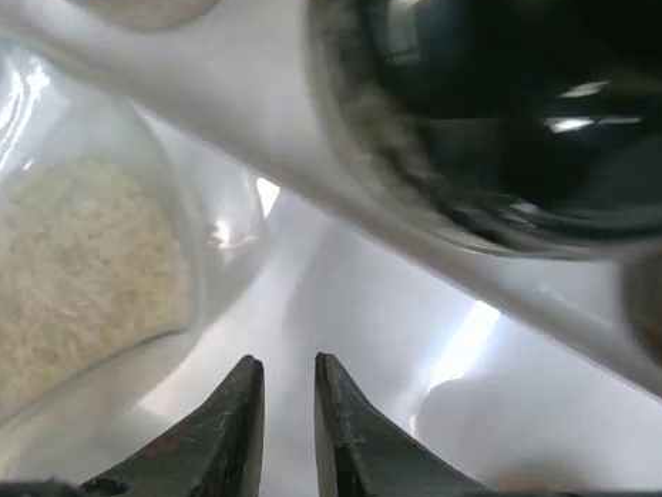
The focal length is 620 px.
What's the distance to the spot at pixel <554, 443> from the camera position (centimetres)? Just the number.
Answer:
18
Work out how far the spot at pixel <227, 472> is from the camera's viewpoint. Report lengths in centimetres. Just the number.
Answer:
8
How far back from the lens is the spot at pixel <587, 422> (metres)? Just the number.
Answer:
0.18
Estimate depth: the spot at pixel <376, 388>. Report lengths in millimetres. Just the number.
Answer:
182
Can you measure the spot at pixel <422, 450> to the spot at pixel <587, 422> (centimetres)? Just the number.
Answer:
11
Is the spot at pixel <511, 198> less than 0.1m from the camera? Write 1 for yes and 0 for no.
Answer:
1
